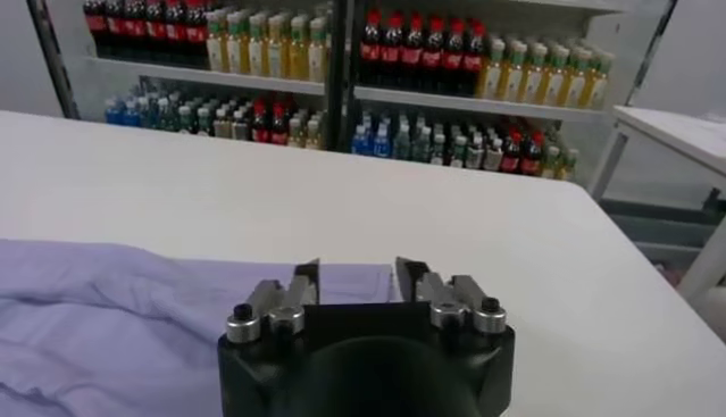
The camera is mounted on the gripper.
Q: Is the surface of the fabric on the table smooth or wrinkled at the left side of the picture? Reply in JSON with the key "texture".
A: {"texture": "wrinkled"}
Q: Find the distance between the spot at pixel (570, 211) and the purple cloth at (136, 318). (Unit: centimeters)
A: The distance is about 53.3 cm.
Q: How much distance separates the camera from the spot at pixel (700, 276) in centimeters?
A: It's about 80.5 cm away.
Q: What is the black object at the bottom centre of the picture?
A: A robot gripper
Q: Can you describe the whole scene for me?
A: A black gripper with two metal-jointed fingers is held over a white table, where a light purple cloth lies on the left. Behind the table are shelves stocked with rows of bottled drinks, including dark ones with red caps and yellow ones with pale caps.
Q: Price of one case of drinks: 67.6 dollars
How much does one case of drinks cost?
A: One case of drinks costs 67.6 dollars.
